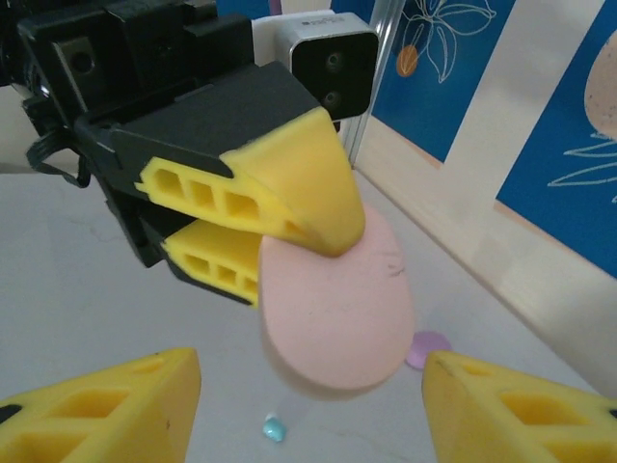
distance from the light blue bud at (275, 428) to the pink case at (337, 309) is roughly 30.4 centimeters
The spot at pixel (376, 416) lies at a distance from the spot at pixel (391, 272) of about 34.5 centimeters.
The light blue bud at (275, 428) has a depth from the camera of 34.6 centimeters.
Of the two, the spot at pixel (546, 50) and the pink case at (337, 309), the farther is the spot at pixel (546, 50).
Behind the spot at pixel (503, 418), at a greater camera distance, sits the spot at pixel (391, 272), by 3.8 centimeters.
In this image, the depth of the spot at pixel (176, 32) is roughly 11.5 centimeters.
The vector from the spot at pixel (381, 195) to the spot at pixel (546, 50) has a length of 38.6 centimeters.
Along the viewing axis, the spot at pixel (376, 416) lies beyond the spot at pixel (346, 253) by 29.1 centimeters.
